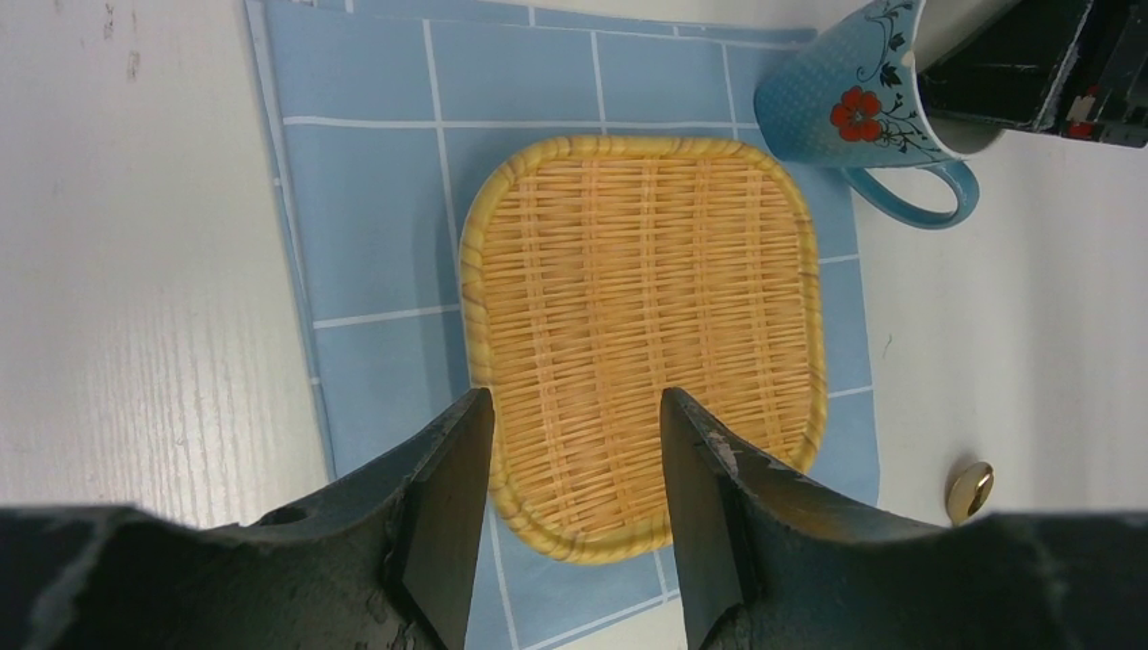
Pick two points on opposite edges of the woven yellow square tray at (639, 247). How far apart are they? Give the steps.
Real size ≈ 19.7 cm
Edge pixels: (630, 137), (658, 546)
Apparent size = √((658 - 630)² + (546 - 137)²) = 410 px
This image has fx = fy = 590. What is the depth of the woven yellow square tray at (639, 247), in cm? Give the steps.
Distance = focal length × real size / apparent size = 590 × 19.7 / 410 = 28.3 cm
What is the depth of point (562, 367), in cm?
27.6
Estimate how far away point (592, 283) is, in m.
0.284
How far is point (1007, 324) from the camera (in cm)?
44.2
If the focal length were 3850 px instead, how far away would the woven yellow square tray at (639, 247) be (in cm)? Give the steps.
Distance = focal length × real size / apparent size = 3850 × 19.7 / 410 = 185.0 cm
